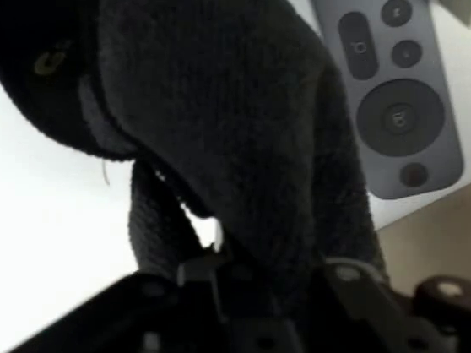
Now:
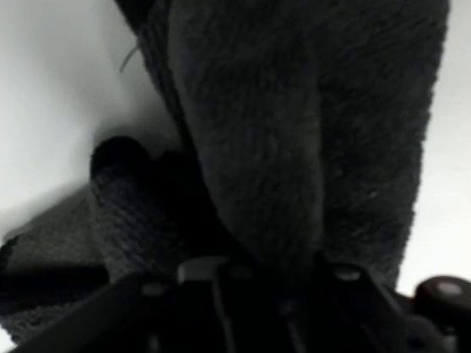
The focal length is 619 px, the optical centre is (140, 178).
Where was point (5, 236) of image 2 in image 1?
hidden
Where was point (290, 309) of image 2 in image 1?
on the gripper
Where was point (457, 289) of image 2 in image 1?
on the gripper
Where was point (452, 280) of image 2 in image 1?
on the gripper
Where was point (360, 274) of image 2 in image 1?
on the gripper
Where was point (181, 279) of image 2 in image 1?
on the gripper
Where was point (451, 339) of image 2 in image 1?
on the gripper
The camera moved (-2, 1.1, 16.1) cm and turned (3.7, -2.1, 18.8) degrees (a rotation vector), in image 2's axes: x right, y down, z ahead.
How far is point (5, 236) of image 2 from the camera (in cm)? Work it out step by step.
In image 1: hidden, so can't triangulate
Estimated depth ≈ 19.9 cm
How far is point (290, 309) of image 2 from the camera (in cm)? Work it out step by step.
In image 1: it moves with the camera, so can't triangulate
Estimated depth ≈ 13.0 cm
